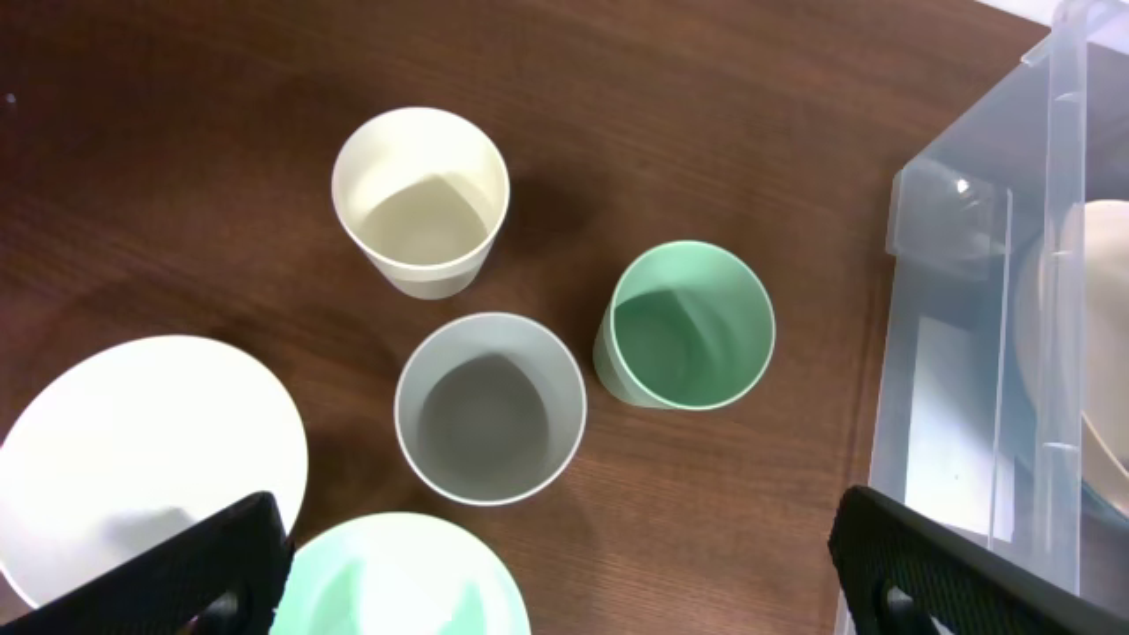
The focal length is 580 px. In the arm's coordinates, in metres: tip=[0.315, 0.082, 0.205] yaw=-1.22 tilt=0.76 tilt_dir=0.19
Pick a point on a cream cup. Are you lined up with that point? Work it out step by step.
Cream cup: pixel (420, 201)
Going straight down, the gripper lands at: (511, 503)
Gap right in the image ≈ -0.051 m
Gap up in the image ≈ 0.159 m
Image right, in the arm's axes = (cos(yaw), sin(yaw)) = (cos(-1.22), sin(-1.22)) = (0.344, -0.939)
Image up, in the arm's axes = (-sin(yaw), cos(yaw)) = (0.939, 0.344)
Move = gap right * image right + gap up * image up = -0.051 * (0.344, -0.939) + 0.159 * (0.939, 0.344) = (0.132, 0.103) m
Goal = tip + move = (0.315, 0.082) + (0.132, 0.103) = (0.447, 0.185) m
Distance to move = sqrt(0.132^2 + 0.103^2) = 0.167 m
Lined up (within 0.02 m)? 0.167 >= 0.02, so no
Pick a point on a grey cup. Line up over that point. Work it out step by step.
Grey cup: pixel (491, 408)
Going straight down, the gripper lands at: (511, 503)
Gap right in the image ≈ -0.007 m
Gap up in the image ≈ 0.047 m
Image right, in the arm's axes = (cos(yaw), sin(yaw)) = (cos(-1.22), sin(-1.22)) = (0.344, -0.939)
Image up, in the arm's axes = (-sin(yaw), cos(yaw)) = (0.939, 0.344)
Move = gap right * image right + gap up * image up = -0.007 * (0.344, -0.939) + 0.047 * (0.939, 0.344) = (0.042, 0.023) m
Goal = tip + move = (0.315, 0.082) + (0.042, 0.023) = (0.357, 0.105) m
Distance to move = sqrt(0.042^2 + 0.023^2) = 0.048 m
Lined up to begin with (within 0.02 m)? 0.048 >= 0.02, so no
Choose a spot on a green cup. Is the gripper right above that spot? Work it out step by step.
Green cup: pixel (688, 325)
Going straight down, the gripper lands at: (511, 503)
Gap right in the image ≈ 0.102 m
Gap up in the image ≈ 0.095 m
Image right, in the arm's axes = (cos(yaw), sin(yaw)) = (cos(-1.22), sin(-1.22)) = (0.344, -0.939)
Image up, in the arm's axes = (-sin(yaw), cos(yaw)) = (0.939, 0.344)
Move = gap right * image right + gap up * image up = 0.102 * (0.344, -0.939) + 0.095 * (0.939, 0.344) = (0.124, -0.063) m
Goal = tip + move = (0.315, 0.082) + (0.124, -0.063) = (0.439, 0.019) m
Distance to move = sqrt(0.124^2 + (-0.063)^2) = 0.139 m
Lined up (within 0.02 m)? 0.139 >= 0.02, so no
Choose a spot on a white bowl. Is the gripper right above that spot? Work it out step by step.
White bowl: pixel (152, 466)
Going straight down, the gripper lands at: (511, 503)
Gap right in the image ≈ -0.169 m
Gap up in the image ≈ 0.014 m
Image right, in the arm's axes = (cos(yaw), sin(yaw)) = (cos(-1.22), sin(-1.22)) = (0.344, -0.939)
Image up, in the arm's axes = (-sin(yaw), cos(yaw)) = (0.939, 0.344)
Move = gap right * image right + gap up * image up = -0.169 * (0.344, -0.939) + 0.014 * (0.939, 0.344) = (-0.045, 0.164) m
Goal = tip + move = (0.315, 0.082) + (-0.045, 0.164) = (0.270, 0.246) m
Distance to move = sqrt((-0.045)^2 + 0.164^2) = 0.170 m
Lined up (within 0.02 m)? 0.170 >= 0.02, so no
